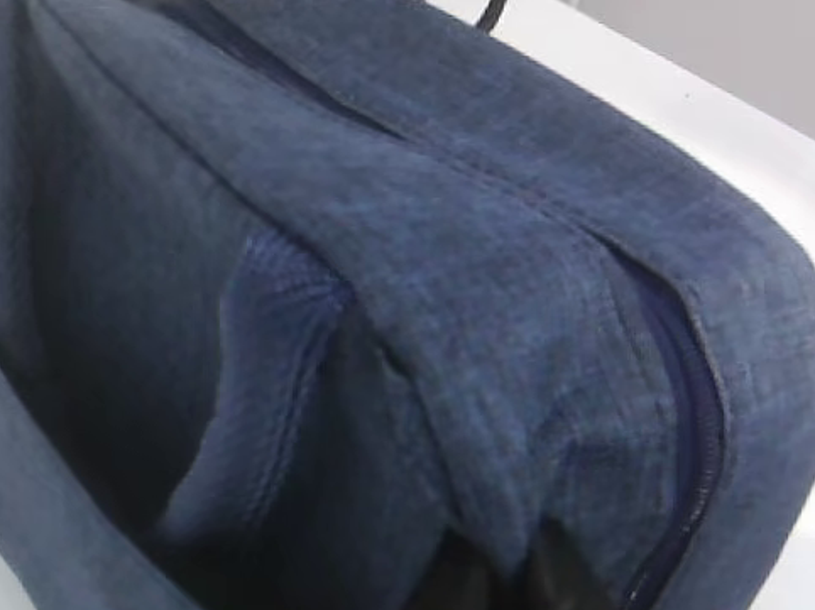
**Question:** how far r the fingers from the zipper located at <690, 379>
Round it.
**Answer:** My estimate: 4 centimeters.

